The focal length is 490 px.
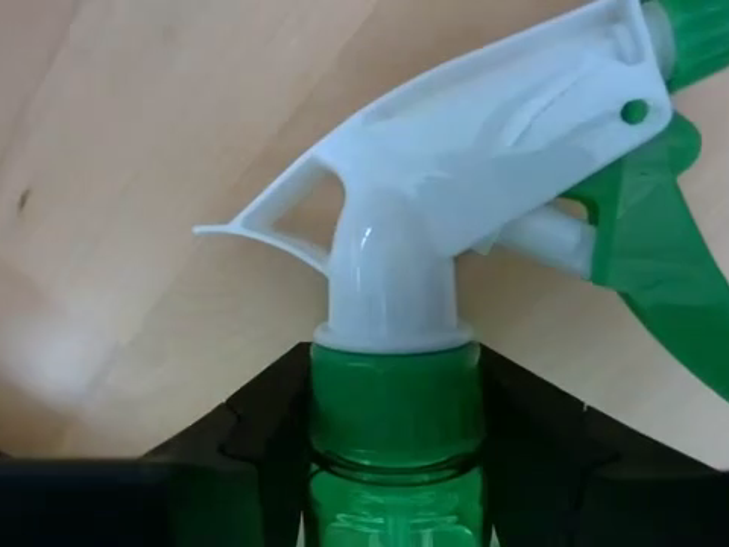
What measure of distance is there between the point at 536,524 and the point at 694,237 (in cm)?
4.9

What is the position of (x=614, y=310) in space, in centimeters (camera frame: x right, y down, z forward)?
(5.4, 0.8, 10.9)

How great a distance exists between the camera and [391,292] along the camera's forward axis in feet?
0.260

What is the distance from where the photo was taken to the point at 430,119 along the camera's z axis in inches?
3.04

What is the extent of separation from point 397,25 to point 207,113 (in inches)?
1.62

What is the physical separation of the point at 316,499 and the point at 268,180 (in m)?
0.063

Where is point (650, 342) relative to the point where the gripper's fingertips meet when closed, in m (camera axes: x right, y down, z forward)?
(0.059, -0.005, 0.002)

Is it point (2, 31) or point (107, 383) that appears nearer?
point (2, 31)

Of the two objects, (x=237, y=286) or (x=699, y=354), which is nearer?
(x=699, y=354)

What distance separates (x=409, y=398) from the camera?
0.252 ft

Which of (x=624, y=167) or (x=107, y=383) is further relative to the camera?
(x=107, y=383)

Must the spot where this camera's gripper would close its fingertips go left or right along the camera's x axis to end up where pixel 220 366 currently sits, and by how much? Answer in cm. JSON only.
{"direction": "left", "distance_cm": 4.1}

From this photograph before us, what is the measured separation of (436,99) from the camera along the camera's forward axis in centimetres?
7.8

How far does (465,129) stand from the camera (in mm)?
77

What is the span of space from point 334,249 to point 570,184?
3.9 cm

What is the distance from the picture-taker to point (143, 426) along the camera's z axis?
0.419ft

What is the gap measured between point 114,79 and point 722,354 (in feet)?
0.395

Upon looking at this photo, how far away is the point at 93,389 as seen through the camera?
0.125 meters

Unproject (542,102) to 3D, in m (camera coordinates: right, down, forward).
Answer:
(0.026, -0.025, 0.074)

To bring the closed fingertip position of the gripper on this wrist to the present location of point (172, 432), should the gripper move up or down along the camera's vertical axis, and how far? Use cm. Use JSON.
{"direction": "down", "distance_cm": 2.2}

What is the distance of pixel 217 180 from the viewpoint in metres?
0.104

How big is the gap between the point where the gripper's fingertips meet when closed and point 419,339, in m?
0.032

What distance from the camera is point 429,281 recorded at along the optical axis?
80 mm

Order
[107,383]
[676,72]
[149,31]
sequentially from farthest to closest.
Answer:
[107,383] → [149,31] → [676,72]

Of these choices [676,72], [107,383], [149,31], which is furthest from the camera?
[107,383]

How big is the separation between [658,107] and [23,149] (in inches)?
4.78

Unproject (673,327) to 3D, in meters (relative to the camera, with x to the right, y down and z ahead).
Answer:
(0.048, 0.008, 0.079)
